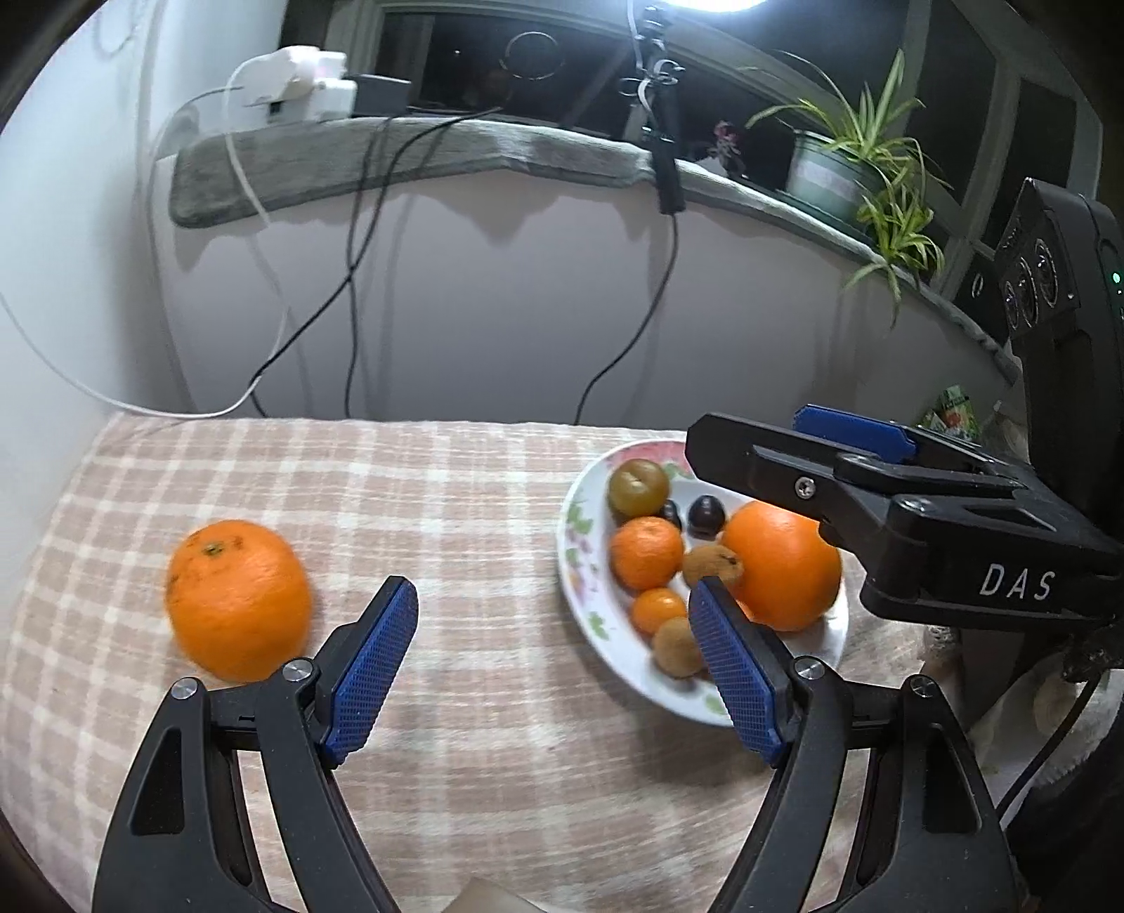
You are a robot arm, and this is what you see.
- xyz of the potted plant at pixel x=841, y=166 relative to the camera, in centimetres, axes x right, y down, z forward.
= 35.4, -37.1, 34.5
